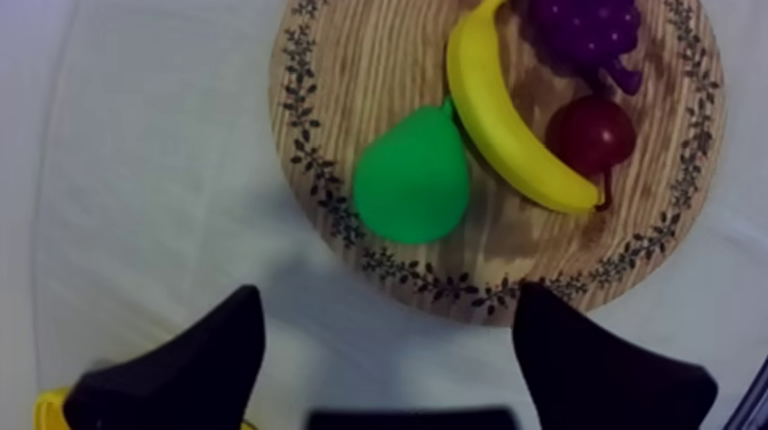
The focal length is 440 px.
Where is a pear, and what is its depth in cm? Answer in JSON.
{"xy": [412, 183], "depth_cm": 24.8}
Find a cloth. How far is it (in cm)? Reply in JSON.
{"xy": [137, 172], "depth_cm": 33.5}
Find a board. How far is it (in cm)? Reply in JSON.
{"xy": [343, 69], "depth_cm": 28.7}
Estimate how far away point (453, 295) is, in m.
0.30
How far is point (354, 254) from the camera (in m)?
0.30
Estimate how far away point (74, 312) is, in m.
0.38
